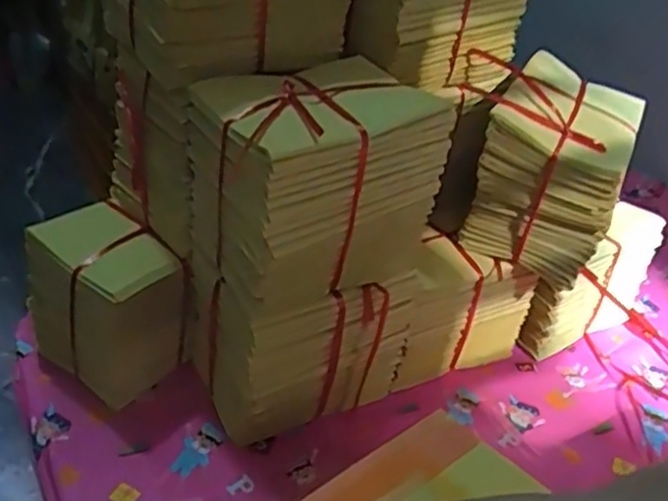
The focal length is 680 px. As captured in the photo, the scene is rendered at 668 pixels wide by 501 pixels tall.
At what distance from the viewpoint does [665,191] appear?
1.047 meters

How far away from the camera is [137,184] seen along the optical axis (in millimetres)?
605

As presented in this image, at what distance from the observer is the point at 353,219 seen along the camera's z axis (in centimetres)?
50.1

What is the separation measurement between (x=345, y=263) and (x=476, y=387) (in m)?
0.259

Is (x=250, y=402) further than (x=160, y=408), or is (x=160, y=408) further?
(x=160, y=408)

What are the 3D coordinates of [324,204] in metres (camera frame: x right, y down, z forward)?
(-0.007, -0.032, 0.478)

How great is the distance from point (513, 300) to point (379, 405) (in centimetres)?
17.2

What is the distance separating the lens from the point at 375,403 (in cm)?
66.2

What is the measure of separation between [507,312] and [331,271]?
9.88 inches

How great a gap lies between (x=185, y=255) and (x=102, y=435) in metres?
0.178

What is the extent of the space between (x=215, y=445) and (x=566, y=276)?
35.6 centimetres

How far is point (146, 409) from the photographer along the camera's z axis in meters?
0.631

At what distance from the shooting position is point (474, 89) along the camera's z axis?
0.641m

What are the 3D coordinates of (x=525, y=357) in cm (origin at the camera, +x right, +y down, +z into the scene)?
(20.8, 11.6, 74.4)

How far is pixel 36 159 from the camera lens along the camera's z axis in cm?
244.2

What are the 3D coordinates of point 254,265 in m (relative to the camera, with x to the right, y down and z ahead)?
(-0.055, 0.011, 0.475)

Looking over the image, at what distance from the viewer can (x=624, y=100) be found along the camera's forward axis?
0.653m

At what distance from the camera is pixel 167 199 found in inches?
23.12

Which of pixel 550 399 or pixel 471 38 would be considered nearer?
pixel 471 38

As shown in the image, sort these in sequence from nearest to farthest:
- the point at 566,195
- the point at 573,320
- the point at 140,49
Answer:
the point at 140,49, the point at 566,195, the point at 573,320

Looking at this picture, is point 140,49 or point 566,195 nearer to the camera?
point 140,49

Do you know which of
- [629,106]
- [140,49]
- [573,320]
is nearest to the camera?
[140,49]
